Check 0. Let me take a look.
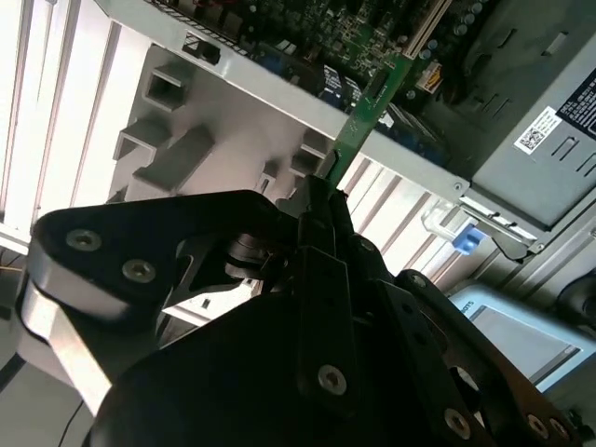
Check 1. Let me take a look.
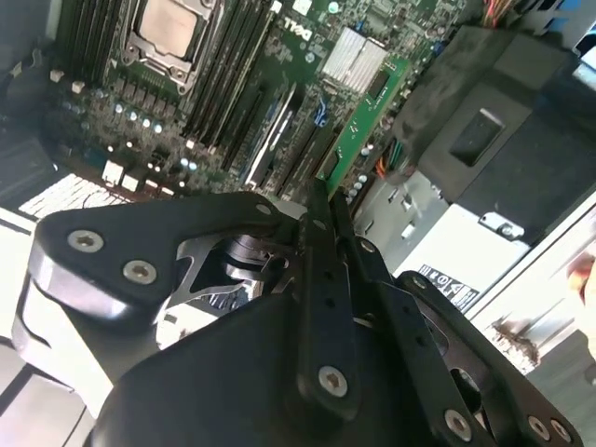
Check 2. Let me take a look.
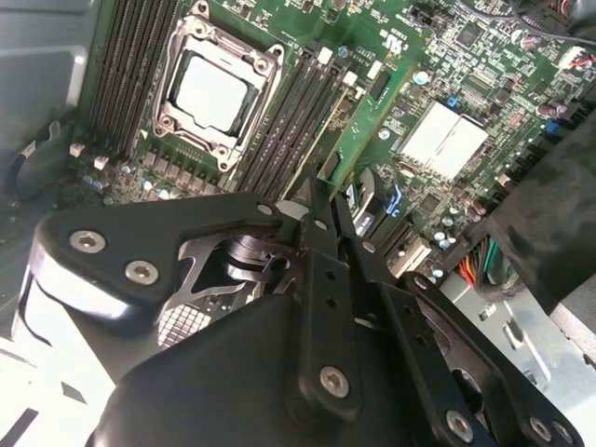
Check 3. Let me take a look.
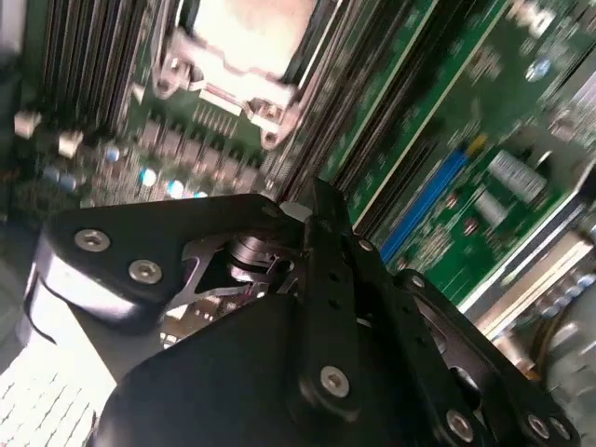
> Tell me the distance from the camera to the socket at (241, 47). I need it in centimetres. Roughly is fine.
16 centimetres, roughly.
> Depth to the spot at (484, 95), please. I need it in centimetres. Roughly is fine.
17 centimetres.
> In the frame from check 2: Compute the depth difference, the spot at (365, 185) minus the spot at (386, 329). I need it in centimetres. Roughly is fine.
It's 15 centimetres farther away.
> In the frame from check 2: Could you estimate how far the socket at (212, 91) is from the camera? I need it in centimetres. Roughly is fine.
The camera is 26 centimetres from the socket at (212, 91).
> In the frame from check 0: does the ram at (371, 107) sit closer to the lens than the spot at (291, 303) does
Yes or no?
no
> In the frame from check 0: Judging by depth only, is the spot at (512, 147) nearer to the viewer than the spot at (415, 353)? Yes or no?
no
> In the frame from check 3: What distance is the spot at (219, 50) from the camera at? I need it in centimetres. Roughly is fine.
Approximately 16 centimetres.
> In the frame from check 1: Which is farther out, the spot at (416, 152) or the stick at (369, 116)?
My answer is the spot at (416, 152).
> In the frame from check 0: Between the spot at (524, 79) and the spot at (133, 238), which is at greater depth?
The spot at (524, 79) is the more distant one.
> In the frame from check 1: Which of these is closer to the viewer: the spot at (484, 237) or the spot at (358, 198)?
The spot at (484, 237), by the look of it.
